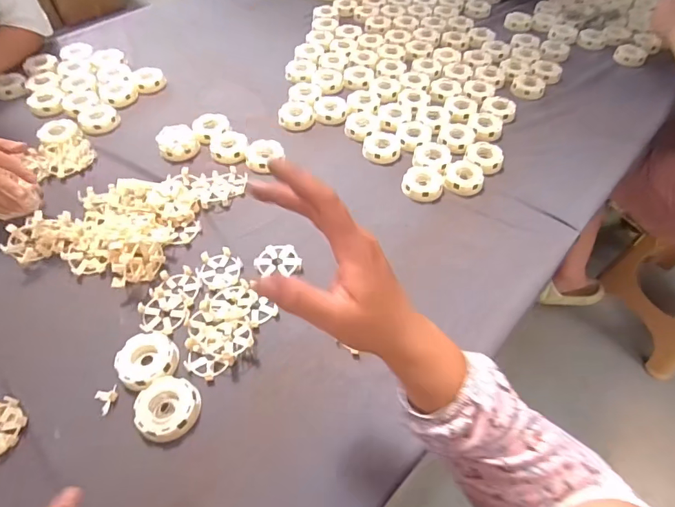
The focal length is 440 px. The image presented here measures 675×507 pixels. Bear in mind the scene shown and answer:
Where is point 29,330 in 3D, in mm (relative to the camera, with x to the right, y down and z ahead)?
(-393, 98, 587)

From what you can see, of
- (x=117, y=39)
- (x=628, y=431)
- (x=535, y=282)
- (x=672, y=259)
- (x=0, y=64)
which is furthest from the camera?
(x=672, y=259)

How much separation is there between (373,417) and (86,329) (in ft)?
1.26

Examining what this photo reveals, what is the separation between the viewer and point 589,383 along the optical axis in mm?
1334

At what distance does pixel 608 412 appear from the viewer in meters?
1.30

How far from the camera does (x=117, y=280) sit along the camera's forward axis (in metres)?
0.61

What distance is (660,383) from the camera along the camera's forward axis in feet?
3.99

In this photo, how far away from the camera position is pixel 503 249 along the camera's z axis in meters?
0.63

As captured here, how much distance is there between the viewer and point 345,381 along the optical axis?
52.0 centimetres

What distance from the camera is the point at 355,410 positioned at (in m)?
0.50

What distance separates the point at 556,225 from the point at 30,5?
115.0 cm

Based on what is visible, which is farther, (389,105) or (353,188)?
(389,105)

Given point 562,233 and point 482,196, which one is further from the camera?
point 482,196

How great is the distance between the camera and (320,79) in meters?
0.93

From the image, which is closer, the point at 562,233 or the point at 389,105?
the point at 562,233

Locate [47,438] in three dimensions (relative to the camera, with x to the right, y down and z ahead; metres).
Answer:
(-0.315, 0.202, 0.498)

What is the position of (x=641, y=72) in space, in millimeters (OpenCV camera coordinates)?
(694, -414, 957)

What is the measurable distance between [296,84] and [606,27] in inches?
32.17

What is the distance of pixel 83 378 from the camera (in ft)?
1.76

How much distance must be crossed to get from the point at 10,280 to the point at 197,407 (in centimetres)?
35.3

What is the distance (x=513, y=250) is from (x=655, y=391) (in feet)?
3.21

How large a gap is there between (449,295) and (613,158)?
423 millimetres

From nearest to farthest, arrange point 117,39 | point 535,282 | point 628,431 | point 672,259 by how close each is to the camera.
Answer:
point 535,282
point 117,39
point 628,431
point 672,259
